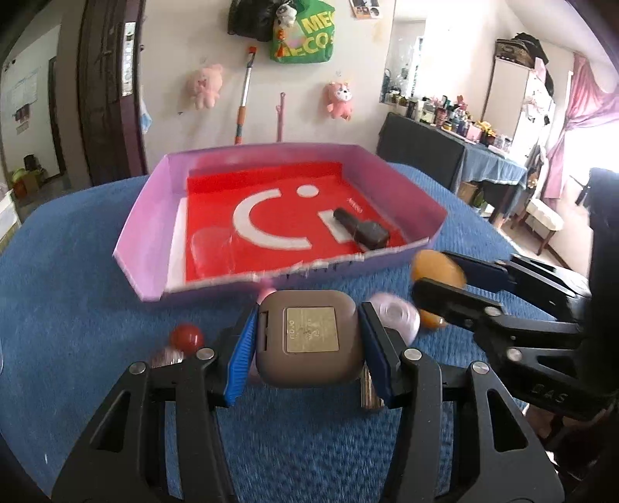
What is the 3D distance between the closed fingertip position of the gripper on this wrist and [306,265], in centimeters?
5.8

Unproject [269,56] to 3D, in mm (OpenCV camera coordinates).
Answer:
(-199, -998, 949)

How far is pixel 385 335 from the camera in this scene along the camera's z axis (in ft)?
0.287

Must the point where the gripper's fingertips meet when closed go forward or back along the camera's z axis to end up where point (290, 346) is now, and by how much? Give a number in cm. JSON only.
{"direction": "back", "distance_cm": 3.6}

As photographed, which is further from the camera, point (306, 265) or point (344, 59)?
point (344, 59)

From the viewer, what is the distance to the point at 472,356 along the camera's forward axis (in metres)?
0.166

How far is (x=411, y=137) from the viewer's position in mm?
1245

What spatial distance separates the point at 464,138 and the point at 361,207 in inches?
57.00

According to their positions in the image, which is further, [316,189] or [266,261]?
[316,189]

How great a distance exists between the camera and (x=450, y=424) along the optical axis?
0.392 feet

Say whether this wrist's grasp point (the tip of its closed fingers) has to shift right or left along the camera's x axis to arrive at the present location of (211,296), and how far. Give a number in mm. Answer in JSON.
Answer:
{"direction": "left", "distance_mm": 76}

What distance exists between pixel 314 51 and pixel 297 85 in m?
0.240

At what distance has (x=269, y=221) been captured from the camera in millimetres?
292

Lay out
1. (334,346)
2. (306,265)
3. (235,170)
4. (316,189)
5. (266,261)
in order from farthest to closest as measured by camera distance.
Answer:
(316,189) → (235,170) → (266,261) → (306,265) → (334,346)

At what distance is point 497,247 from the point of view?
0.311m

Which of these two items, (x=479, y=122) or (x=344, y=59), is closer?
(x=344, y=59)

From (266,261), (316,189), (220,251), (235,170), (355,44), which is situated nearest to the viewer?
(220,251)

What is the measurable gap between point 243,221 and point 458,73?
2.203 m

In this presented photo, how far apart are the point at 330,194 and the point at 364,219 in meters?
0.073

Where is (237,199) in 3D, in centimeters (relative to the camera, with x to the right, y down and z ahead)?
(-9.9, -6.8, 32.5)

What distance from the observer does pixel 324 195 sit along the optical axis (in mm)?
354

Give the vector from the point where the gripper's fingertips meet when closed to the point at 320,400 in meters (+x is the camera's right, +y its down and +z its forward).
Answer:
(0.009, 0.071, 0.009)

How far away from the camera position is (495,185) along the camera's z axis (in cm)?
157.2

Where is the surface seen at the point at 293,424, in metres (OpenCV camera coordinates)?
(-0.009, 0.116, 0.125)

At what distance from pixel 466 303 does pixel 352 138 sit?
1558 millimetres

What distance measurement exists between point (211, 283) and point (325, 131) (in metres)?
1.419

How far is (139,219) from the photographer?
185 mm
